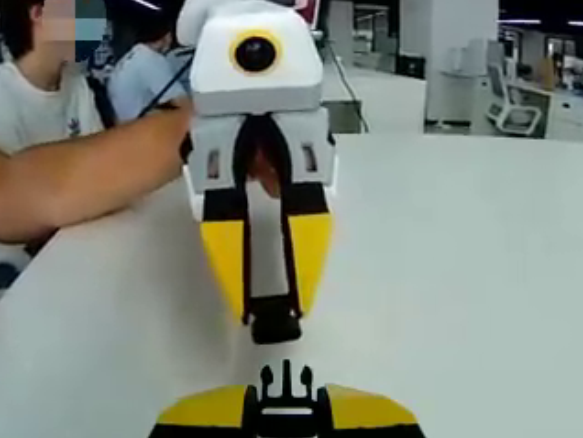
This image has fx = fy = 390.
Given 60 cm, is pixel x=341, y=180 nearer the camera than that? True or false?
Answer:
true
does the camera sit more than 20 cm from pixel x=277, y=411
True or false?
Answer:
false
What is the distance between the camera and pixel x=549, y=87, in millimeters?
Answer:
About 2869 mm.
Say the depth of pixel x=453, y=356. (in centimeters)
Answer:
Around 18.2 cm.
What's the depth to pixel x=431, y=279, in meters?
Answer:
0.251 m from the camera.
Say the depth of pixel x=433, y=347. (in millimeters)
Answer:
Looks like 191 mm.
